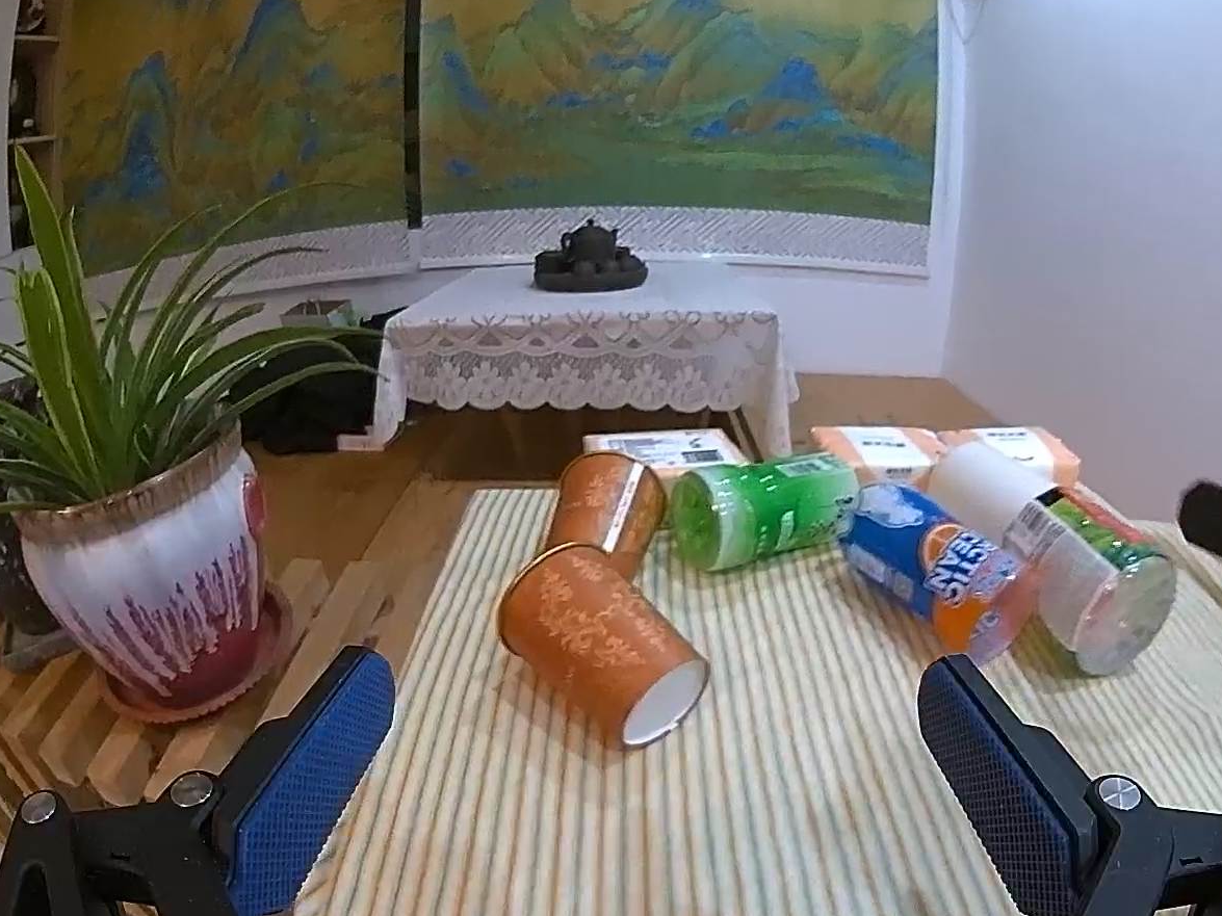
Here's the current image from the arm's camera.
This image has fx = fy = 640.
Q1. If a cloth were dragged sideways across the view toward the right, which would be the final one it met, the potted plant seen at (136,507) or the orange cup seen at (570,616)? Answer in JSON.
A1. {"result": "the orange cup"}

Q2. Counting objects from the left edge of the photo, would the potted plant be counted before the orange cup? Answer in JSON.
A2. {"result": "yes"}

